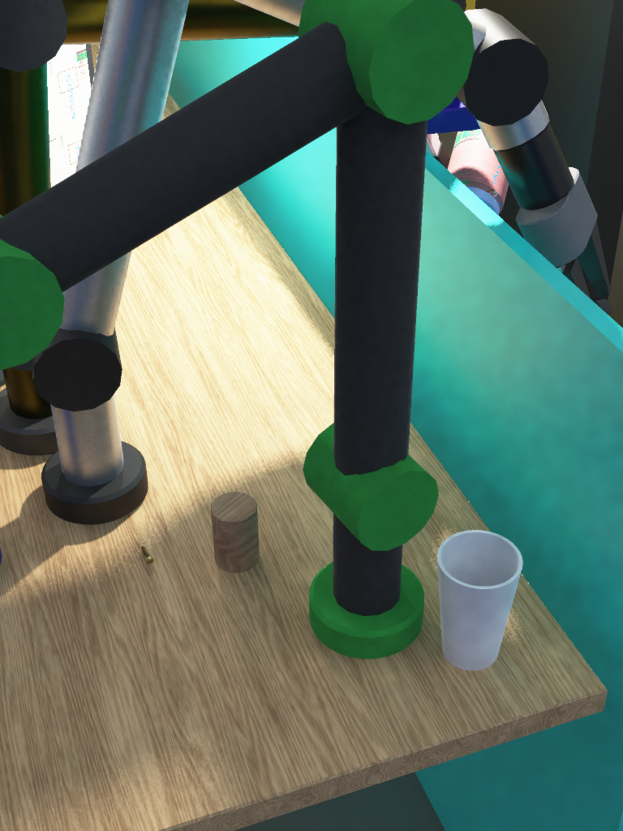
In camera coordinates, pixel 7,307 has a depth of 706 mm.
From where the picture was taken, pixel 595,500 is about 1010 mm away.
Along the camera's viewing axis, the cylinder at pixel 235,531 is 1062 mm out.
